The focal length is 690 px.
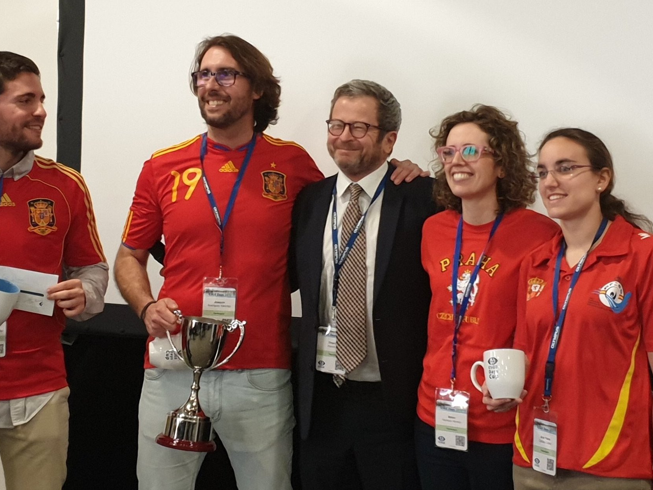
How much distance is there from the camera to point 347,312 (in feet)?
7.36

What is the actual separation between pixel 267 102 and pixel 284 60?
0.41 m

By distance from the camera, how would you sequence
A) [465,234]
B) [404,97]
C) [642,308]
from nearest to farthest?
[642,308], [465,234], [404,97]

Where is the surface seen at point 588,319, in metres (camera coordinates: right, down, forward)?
(0.70, 0.20, 1.89)

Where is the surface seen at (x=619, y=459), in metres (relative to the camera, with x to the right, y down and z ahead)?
(0.77, 0.56, 1.84)

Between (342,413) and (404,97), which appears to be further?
(404,97)

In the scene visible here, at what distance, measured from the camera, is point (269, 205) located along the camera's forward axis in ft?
8.14

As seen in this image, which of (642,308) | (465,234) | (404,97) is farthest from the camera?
(404,97)

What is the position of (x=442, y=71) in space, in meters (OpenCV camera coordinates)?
(0.47, -0.70, 2.81)

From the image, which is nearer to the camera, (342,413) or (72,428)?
(342,413)

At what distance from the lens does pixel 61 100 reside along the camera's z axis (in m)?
3.36

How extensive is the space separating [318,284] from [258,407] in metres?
0.47

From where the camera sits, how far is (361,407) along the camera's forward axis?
7.38 ft

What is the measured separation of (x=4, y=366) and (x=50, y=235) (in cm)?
47

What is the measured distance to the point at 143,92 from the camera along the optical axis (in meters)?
3.23

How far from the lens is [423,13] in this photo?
2851 mm

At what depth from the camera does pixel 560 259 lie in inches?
80.0

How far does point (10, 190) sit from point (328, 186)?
1.10 meters

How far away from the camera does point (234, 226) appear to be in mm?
2423

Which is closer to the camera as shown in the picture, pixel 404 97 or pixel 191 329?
pixel 191 329

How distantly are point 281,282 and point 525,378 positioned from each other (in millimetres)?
894

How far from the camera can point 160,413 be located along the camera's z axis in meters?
2.38

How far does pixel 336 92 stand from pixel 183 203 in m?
0.68
